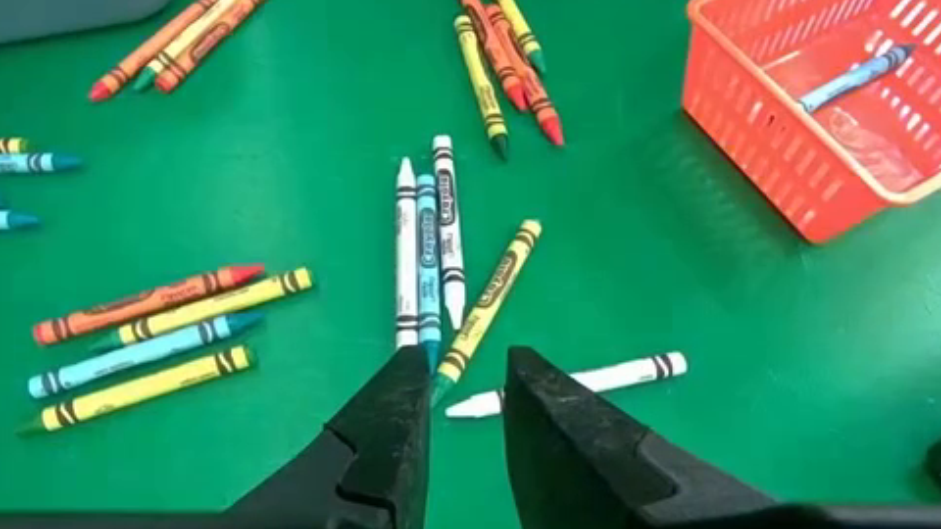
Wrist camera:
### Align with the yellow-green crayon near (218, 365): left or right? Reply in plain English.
Should be left.

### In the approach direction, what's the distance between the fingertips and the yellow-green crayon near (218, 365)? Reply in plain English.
4.7 in from the fingertips.

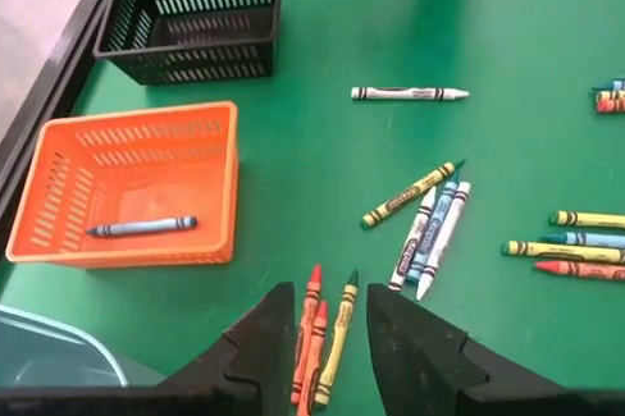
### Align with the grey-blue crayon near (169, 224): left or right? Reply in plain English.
Should be left.

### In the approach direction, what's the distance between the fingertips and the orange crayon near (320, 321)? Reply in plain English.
5.5 in from the fingertips.

